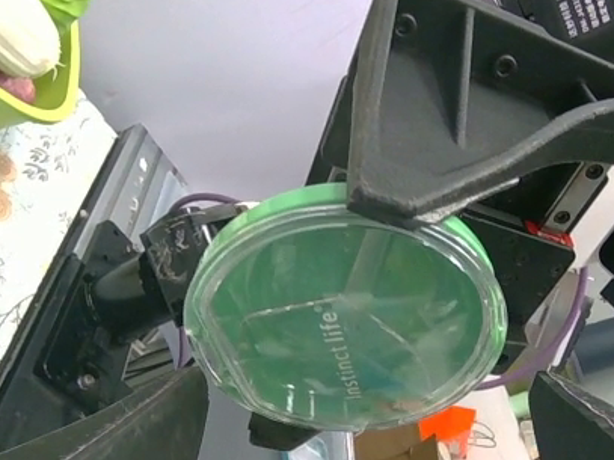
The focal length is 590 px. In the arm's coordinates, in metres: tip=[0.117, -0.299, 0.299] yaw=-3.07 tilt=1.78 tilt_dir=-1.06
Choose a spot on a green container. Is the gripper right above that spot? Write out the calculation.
Green container: at (334, 320)
Where the gripper would land: (369, 383)
Offset right in the picture ≈ -0.023 m
Offset up in the picture ≈ -0.010 m, after correcting for the viewing angle (in raw pixels, the point is above the landing spot)
Picture right, in the arm's axes = (cos(yaw), sin(yaw)) = (cos(-3.07), sin(-3.07)) = (-0.997, -0.072)
Picture up, in the arm's axes = (-sin(yaw), cos(yaw)) = (0.072, -0.997)
Move = offset right * picture right + offset up * picture up = -0.023 * (-0.997, -0.072) + (-0.010) * (0.072, -0.997) = (0.022, 0.012) m
Goal = tip + move = (0.117, -0.299) + (0.022, 0.012) = (0.139, -0.287) m
Length of the move = sqrt(0.022^2 + 0.012^2) = 0.025 m
Lined up (within 0.02 m)? 0.025 >= 0.02, so no
